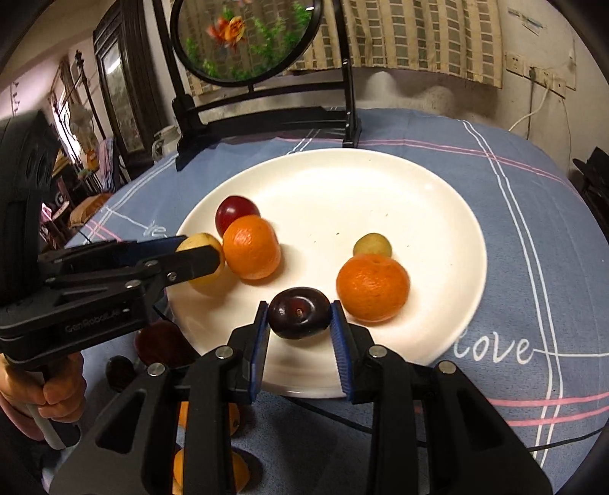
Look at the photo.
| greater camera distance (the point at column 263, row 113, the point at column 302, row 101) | The point at column 302, row 101 |
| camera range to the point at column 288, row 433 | 101 millimetres |
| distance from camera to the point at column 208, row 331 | 135 millimetres |
